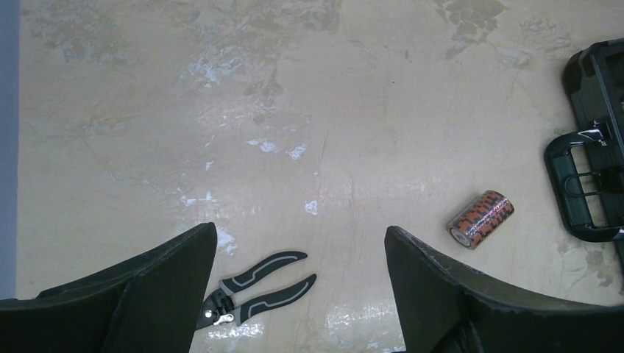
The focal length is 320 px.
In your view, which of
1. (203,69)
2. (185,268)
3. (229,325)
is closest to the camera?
(185,268)

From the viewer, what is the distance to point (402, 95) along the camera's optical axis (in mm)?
409

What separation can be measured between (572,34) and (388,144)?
31.0 cm

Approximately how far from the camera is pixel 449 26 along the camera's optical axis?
1.390ft

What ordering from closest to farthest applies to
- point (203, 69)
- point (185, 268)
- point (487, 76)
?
point (185, 268) < point (203, 69) < point (487, 76)

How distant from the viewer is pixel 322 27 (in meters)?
0.410

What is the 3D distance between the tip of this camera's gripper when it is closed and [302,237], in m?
0.239

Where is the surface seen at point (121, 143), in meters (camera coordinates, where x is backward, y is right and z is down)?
(-0.376, -0.232, -0.042)

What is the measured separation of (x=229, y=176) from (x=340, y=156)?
0.449ft

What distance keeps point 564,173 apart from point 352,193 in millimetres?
270

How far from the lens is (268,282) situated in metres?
0.373

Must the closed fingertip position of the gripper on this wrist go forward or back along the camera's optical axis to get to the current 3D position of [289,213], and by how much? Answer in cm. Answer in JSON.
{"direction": "forward", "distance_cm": 23.5}

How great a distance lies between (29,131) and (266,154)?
0.280 m

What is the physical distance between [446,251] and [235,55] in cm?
36.0

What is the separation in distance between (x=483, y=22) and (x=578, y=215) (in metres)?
0.279

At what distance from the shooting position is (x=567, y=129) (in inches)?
16.63

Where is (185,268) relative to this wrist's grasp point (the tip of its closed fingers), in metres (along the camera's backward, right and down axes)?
(0.036, -0.039, 0.008)

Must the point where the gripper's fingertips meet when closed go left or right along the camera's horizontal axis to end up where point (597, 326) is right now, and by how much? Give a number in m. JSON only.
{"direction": "right", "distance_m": 0.045}

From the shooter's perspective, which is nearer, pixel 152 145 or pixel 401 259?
pixel 401 259

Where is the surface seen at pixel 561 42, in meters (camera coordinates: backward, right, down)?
(-0.434, 0.340, -0.188)

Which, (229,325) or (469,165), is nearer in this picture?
(229,325)

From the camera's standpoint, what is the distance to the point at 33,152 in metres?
0.368

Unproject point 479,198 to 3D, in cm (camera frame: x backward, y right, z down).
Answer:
(-38.4, 19.9, 2.5)

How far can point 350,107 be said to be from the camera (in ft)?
1.320

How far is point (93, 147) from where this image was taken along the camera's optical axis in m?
0.373

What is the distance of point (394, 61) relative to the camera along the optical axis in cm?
41.3

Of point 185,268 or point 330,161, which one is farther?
point 330,161
